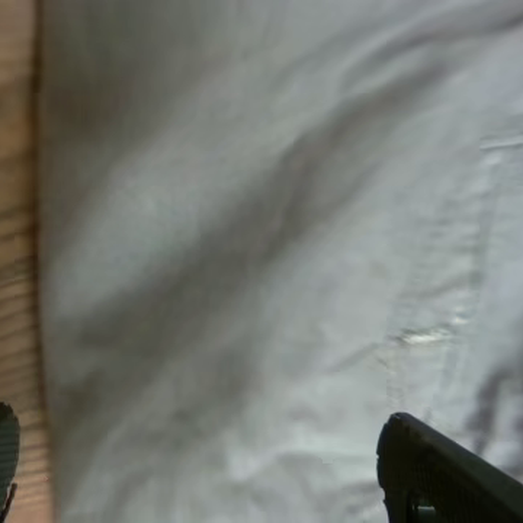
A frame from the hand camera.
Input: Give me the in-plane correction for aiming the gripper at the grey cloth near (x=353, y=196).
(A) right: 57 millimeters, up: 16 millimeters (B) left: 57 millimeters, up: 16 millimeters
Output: A
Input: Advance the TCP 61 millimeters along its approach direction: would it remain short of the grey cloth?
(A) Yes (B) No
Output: A
